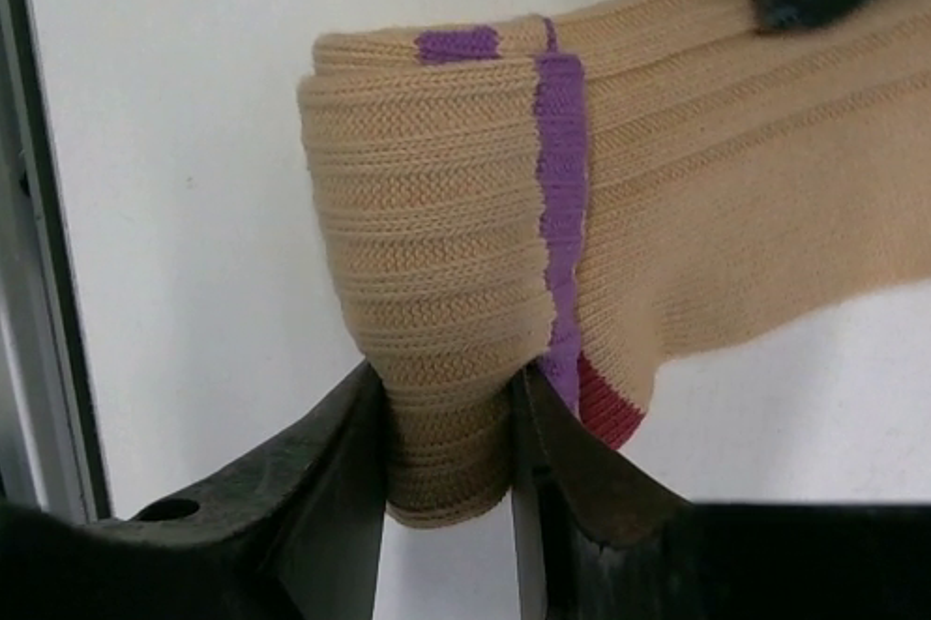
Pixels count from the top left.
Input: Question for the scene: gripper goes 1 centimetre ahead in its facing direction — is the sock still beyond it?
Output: yes
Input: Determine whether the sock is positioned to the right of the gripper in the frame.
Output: yes
